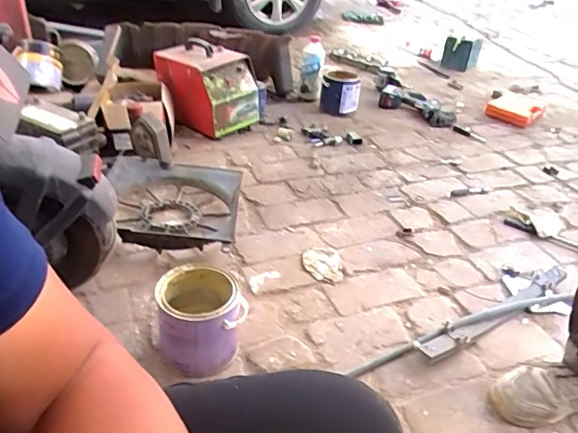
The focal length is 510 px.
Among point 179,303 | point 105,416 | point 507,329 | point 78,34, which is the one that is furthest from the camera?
point 78,34

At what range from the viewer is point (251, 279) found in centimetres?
122.6

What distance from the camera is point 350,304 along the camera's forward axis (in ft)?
3.89

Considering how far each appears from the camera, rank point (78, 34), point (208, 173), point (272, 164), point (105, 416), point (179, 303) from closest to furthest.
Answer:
point (105, 416) < point (179, 303) < point (208, 173) < point (272, 164) < point (78, 34)

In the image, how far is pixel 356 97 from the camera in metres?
2.10

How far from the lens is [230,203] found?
1.44m

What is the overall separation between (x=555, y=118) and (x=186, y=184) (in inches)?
69.92

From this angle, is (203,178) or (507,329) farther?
(203,178)

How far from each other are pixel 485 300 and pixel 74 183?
97.5 cm

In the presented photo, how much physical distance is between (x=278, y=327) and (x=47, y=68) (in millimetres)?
1287

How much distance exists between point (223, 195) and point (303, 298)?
17.20 inches

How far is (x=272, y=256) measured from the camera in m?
1.32

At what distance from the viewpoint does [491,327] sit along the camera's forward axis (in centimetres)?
116.0

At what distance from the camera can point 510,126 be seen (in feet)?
7.16

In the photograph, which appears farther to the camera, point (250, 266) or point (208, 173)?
point (208, 173)

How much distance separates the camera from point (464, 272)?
134.9 cm

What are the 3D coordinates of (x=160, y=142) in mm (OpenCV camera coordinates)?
(-374, -213, 1466)

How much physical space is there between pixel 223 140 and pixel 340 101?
24.12 inches

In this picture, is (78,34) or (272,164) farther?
(78,34)

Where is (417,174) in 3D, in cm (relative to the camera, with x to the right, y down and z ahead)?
(45.1, -14.8, 177.0)

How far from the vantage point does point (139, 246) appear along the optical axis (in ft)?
4.13

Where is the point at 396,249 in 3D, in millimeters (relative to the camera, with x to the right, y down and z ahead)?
(296, 92, 1394)

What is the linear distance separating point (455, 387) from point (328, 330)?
0.28 metres
